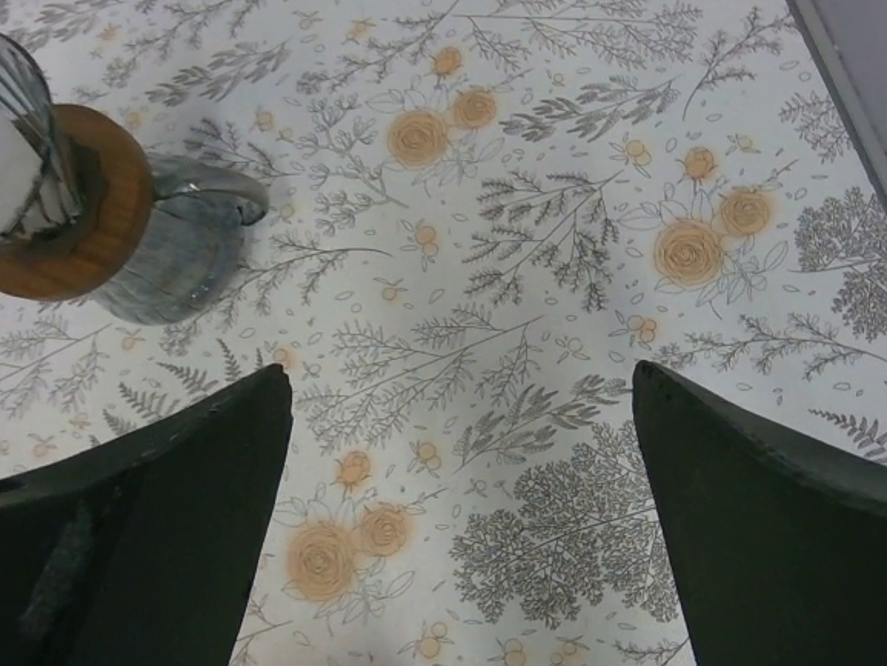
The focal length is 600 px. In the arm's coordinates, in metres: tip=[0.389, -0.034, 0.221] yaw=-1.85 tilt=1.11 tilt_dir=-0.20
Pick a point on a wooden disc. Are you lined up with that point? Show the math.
Wooden disc: at (26, 273)
Going straight down, the gripper lands at: (518, 420)
Gap right in the picture: about -0.226 m
Gap up in the picture: about 0.066 m
Picture right, in the arm's axes = (cos(yaw), sin(yaw)) = (cos(-1.85), sin(-1.85)) = (-0.276, -0.961)
Picture up, in the arm's axes = (-sin(yaw), cos(yaw)) = (0.961, -0.276)
Move = gap right * picture right + gap up * picture up = -0.226 * (-0.276, -0.961) + 0.066 * (0.961, -0.276) = (0.126, 0.199) m
New position = tip + move = (0.389, -0.034) + (0.126, 0.199) = (0.515, 0.165) m
Length of the move = sqrt(0.126^2 + 0.199^2) = 0.236 m
Lined up (within 0.02 m)? 0.236 >= 0.02, so no
